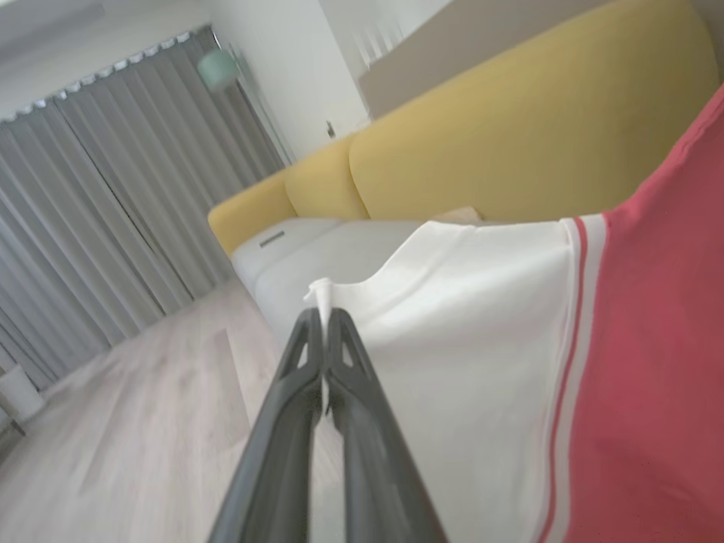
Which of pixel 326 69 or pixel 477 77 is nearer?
pixel 477 77

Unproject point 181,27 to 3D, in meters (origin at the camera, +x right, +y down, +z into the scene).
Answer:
(-1.581, -2.152, 3.103)

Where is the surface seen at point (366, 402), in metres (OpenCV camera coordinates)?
(0.001, 0.026, 0.071)

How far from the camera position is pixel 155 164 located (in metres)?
3.177

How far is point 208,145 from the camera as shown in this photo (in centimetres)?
335.6

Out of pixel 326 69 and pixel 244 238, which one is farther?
pixel 244 238

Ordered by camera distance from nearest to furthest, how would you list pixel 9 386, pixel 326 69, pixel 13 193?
pixel 326 69
pixel 9 386
pixel 13 193

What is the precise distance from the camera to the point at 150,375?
2082 millimetres

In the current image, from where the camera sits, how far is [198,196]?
11.075ft

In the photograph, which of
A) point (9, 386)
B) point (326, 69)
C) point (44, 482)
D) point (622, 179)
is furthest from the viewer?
point (9, 386)

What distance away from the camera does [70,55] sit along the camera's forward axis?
2.777 metres

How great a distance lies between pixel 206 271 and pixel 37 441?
76.07 inches

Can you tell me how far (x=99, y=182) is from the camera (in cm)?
300.3

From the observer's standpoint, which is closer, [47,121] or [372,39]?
[372,39]

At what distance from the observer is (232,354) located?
1.810 meters

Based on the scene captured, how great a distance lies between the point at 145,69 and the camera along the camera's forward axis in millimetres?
3053

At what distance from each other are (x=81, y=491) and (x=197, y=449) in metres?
0.560

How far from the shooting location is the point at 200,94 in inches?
128.71

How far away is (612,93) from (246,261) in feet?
5.633

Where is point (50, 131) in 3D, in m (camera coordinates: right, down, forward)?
(-2.607, -1.186, 2.799)

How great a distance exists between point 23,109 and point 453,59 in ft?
11.254

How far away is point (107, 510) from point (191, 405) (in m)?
0.493

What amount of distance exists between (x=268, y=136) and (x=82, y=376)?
8.944 feet
